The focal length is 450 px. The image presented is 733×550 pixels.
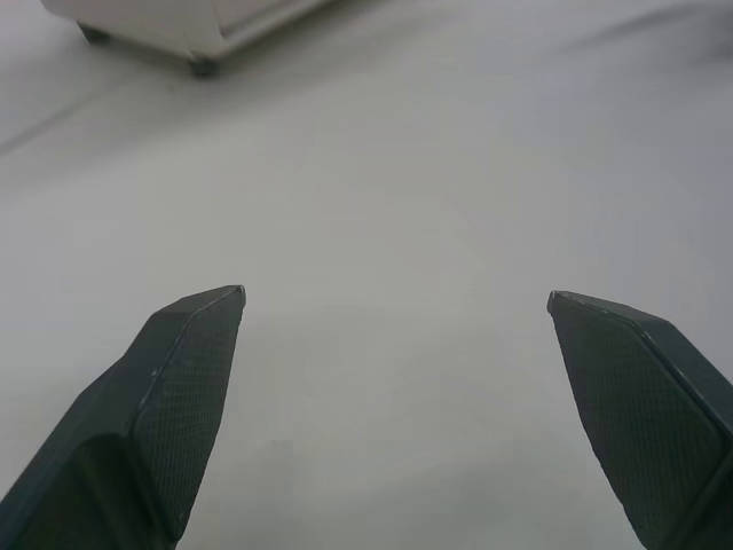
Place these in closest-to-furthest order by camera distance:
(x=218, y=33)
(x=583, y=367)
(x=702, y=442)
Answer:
(x=702, y=442) → (x=583, y=367) → (x=218, y=33)

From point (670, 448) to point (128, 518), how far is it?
0.249 feet

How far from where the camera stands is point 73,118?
0.256 m

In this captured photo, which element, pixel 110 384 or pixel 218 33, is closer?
pixel 110 384

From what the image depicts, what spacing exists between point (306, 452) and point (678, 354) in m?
0.074

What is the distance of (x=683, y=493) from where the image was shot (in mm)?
61

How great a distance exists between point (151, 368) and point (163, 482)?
1.6 cm

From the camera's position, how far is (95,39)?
0.321 meters

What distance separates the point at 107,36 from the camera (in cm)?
32.8

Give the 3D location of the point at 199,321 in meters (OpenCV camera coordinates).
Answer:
(-0.028, 0.008, 0.076)

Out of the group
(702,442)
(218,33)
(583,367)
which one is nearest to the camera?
(702,442)

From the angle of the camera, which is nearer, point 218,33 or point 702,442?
point 702,442

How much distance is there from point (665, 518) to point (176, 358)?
7.4 centimetres

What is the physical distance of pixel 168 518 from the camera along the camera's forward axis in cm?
6.4

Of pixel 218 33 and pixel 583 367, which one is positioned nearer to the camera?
pixel 583 367

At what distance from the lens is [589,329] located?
0.084m

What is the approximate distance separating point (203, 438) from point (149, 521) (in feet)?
0.048

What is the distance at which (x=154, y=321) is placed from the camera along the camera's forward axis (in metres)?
0.073

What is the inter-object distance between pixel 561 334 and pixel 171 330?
75 mm

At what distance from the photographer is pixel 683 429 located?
0.061m

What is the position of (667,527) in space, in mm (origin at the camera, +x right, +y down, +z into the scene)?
(43, 36, 63)

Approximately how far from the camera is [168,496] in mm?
64

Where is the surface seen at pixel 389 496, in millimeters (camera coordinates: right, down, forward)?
(5, 47, 95)
